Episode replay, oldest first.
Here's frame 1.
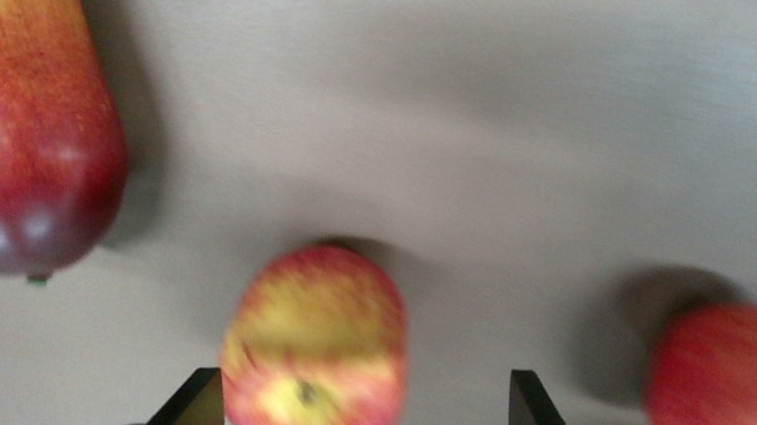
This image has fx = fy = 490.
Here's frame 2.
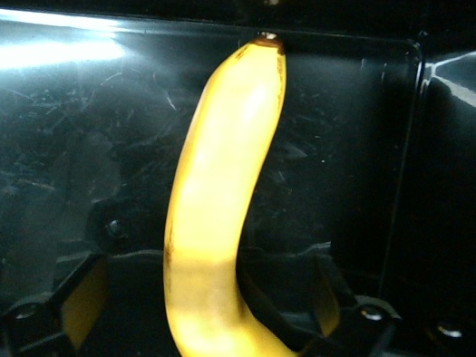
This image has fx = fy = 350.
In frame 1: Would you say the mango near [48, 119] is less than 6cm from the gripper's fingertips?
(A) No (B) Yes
(A)
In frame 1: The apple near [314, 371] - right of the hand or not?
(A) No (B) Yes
(A)
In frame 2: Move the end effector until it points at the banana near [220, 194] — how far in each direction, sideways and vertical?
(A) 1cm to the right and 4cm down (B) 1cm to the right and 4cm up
(B)
